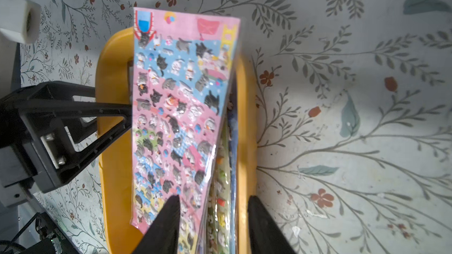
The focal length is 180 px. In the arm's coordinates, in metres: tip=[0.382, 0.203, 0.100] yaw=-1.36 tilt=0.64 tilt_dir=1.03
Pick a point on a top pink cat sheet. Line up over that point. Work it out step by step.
Top pink cat sheet: pixel (178, 99)
Going straight down, the gripper lands at: (260, 157)
Error right in the picture: about -0.047 m
Error up in the picture: about 0.052 m
Picture right, in the arm's axes = (cos(yaw), sin(yaw)) = (cos(-1.36), sin(-1.36)) = (0.209, -0.978)
Picture up, in the arm's axes = (-sin(yaw), cos(yaw)) = (0.978, 0.209)
Move = error right * picture right + error up * picture up = -0.047 * (0.209, -0.978) + 0.052 * (0.978, 0.209) = (0.041, 0.057) m
Target = tip + move = (0.382, 0.203) + (0.041, 0.057) = (0.423, 0.260) m
Length of the move = sqrt(0.041^2 + 0.057^2) = 0.070 m
Lined up before the move (within 0.02 m)? 0.070 >= 0.02, so no
